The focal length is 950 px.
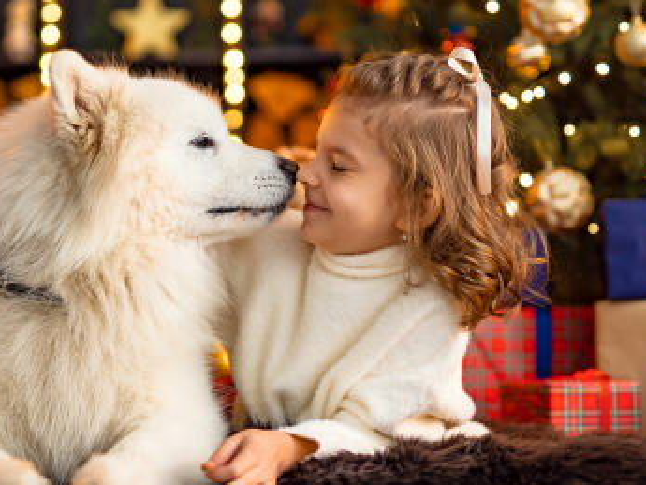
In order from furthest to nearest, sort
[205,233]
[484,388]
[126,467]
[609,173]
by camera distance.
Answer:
1. [609,173]
2. [484,388]
3. [205,233]
4. [126,467]

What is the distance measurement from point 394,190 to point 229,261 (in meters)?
0.35

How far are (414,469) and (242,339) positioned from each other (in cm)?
44

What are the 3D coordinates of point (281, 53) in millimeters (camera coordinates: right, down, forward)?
(-195, -891, 4464)

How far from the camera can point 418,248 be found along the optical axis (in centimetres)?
175

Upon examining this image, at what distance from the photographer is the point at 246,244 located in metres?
1.89

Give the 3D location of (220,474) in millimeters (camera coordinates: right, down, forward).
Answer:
(-151, 339, 1389)

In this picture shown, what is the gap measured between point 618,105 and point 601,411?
128 cm

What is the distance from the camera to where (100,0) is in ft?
14.9

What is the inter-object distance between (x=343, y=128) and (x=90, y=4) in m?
3.37

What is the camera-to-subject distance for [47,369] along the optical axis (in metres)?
1.47

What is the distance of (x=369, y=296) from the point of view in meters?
1.77

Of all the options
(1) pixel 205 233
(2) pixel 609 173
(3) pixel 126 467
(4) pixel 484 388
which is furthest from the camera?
(2) pixel 609 173

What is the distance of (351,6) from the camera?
4403mm

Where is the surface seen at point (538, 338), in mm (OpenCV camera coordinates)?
(598, 266, 2693)

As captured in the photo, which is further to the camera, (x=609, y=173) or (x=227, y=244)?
(x=609, y=173)

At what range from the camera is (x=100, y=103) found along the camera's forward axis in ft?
5.00

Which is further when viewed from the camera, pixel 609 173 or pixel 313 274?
pixel 609 173

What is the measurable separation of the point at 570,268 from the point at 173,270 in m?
1.69

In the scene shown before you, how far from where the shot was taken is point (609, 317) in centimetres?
260

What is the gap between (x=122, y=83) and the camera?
1597 mm

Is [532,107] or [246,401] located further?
[532,107]

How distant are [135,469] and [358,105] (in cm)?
83
